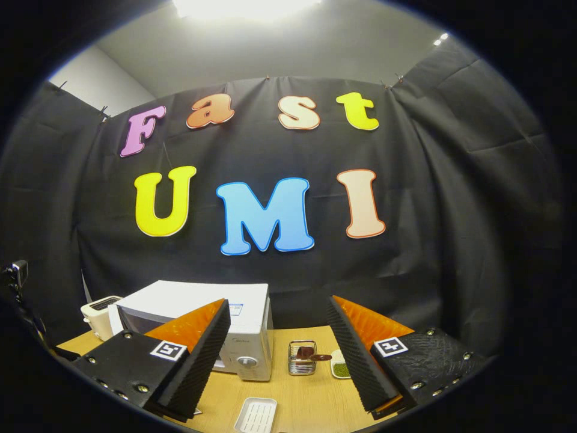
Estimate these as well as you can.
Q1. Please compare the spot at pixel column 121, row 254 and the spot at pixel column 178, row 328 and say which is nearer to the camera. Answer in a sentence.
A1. Of the spot at pixel column 121, row 254 and the spot at pixel column 178, row 328, nearest the camera position is the spot at pixel column 178, row 328.

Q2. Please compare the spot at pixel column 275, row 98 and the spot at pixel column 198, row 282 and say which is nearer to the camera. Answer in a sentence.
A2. Of the spot at pixel column 275, row 98 and the spot at pixel column 198, row 282, nearest the camera position is the spot at pixel column 198, row 282.

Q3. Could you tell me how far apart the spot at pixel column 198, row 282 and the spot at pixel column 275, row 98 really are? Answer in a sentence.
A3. In the real scene, the spot at pixel column 198, row 282 and the spot at pixel column 275, row 98 are separated by 39.0in, point to point.

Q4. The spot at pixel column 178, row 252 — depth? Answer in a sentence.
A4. Seen from the camera, the spot at pixel column 178, row 252 lies at a depth of 26.2in.

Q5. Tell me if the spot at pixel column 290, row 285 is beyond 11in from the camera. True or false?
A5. True

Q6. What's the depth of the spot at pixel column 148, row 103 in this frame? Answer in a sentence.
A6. The range from the camera to the spot at pixel column 148, row 103 is 27.2in.

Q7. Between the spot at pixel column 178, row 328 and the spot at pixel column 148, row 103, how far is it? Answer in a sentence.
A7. The distance of the spot at pixel column 148, row 103 from the spot at pixel column 178, row 328 is about 49.2in.

